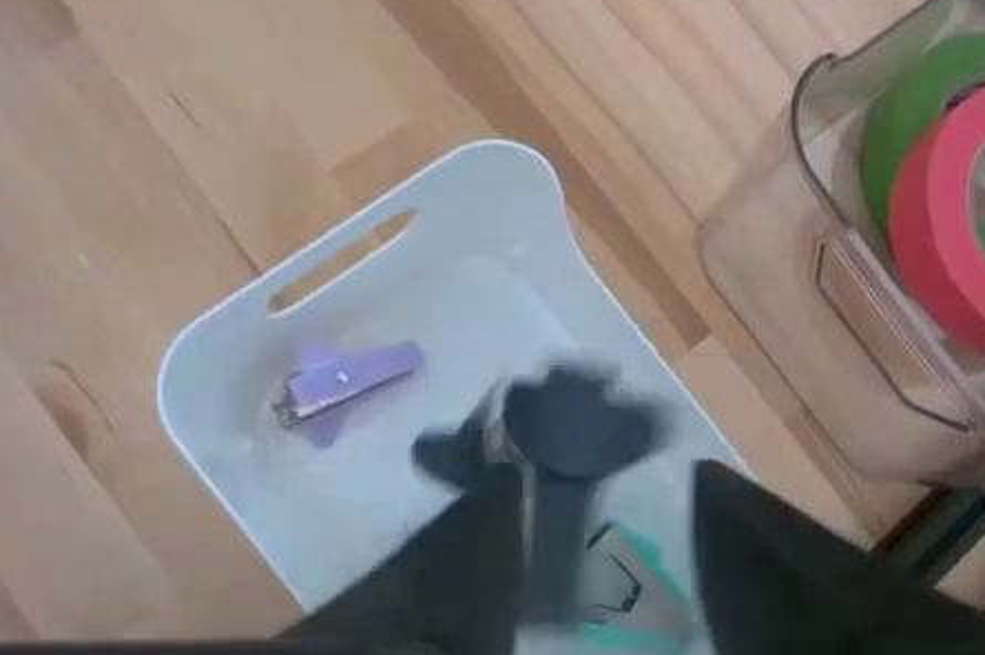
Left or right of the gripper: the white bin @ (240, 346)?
Left
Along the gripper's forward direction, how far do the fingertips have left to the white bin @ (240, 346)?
11.4 cm
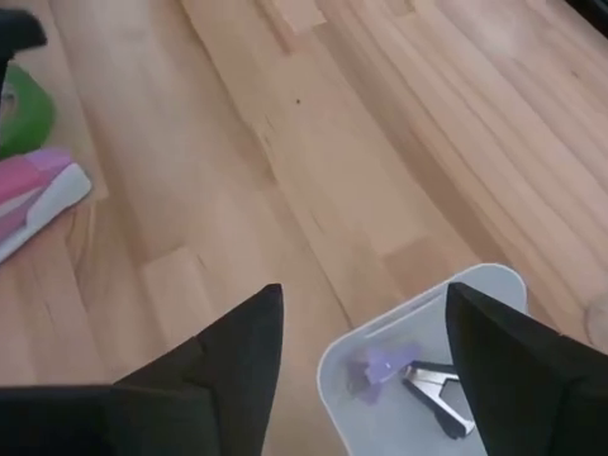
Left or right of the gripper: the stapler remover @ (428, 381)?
Right
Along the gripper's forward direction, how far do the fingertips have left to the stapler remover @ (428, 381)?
13.7 cm
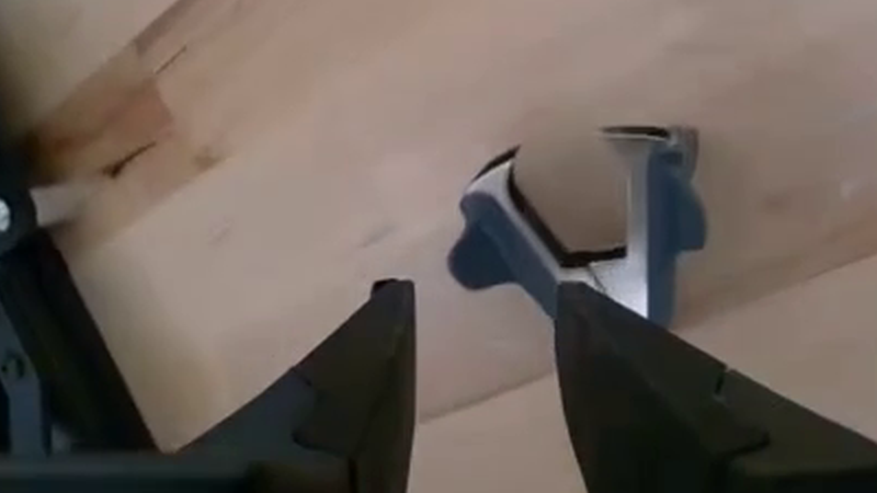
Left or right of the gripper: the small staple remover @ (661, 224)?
Right
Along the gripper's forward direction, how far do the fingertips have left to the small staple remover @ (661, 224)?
4.2 cm
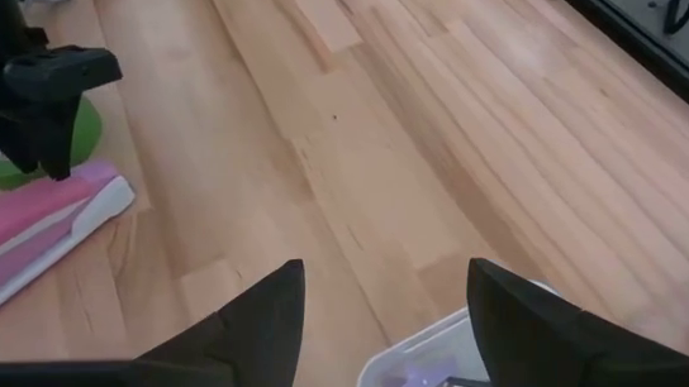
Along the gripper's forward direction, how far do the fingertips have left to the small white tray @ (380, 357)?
9.3 cm
